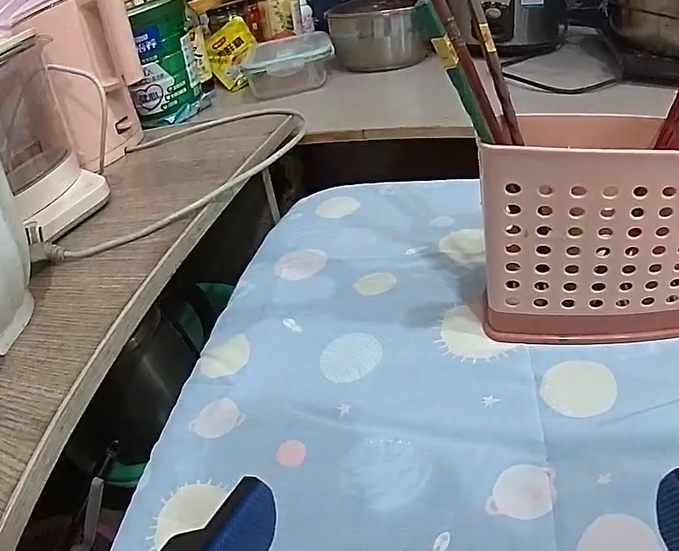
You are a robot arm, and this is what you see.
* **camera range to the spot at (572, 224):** 283mm
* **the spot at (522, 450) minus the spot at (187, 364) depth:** -354mm
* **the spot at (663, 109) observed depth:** 574mm
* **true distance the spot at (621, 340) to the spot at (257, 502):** 305mm
